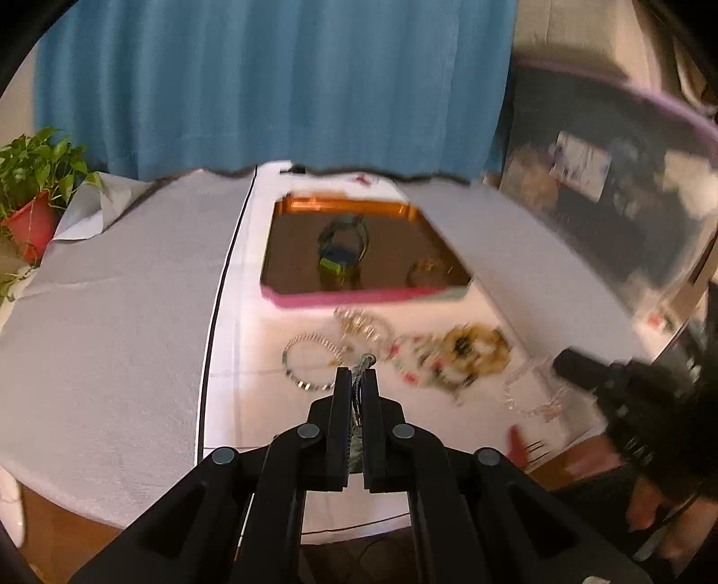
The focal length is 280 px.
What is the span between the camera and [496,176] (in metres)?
0.71

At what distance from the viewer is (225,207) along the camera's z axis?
44.6cm

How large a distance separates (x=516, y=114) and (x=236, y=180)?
29.96 inches

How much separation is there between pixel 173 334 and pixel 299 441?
0.23m

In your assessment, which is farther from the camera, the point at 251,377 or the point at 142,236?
the point at 142,236

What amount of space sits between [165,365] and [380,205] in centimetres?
41.9

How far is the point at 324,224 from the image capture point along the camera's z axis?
1.377ft

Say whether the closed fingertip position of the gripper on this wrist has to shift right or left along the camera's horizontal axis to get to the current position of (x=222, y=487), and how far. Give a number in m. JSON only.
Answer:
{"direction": "left", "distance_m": 0.034}

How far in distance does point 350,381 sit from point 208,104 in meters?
0.66

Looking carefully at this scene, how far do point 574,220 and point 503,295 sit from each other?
36.8 cm

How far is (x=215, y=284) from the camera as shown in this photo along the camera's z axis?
11.62 inches

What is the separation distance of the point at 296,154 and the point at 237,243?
0.34 metres

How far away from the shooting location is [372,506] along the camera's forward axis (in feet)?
0.50

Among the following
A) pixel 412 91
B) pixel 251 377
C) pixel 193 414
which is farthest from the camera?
pixel 412 91

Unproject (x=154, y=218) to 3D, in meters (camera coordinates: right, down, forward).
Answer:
(-0.390, -0.166, 0.408)

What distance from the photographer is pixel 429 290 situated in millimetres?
293

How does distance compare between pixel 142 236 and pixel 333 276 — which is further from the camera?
pixel 142 236

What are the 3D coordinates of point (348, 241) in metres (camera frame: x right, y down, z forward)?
(-0.013, -0.089, 0.381)

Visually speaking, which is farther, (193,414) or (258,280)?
(258,280)

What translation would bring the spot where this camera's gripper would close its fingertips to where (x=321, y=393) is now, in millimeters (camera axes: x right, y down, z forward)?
(-29, 37, 84)

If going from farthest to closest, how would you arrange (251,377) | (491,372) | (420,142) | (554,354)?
(420,142) > (554,354) > (491,372) > (251,377)

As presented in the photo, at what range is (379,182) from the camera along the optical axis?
1.977 ft

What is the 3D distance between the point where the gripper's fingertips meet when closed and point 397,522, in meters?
0.12

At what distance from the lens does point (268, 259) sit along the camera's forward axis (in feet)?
1.08

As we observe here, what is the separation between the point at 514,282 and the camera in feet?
1.19

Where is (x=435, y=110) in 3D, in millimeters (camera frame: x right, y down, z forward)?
(173, -428, 482)

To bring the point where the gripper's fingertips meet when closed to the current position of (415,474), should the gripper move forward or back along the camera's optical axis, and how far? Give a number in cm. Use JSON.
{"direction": "back", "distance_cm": 6.9}
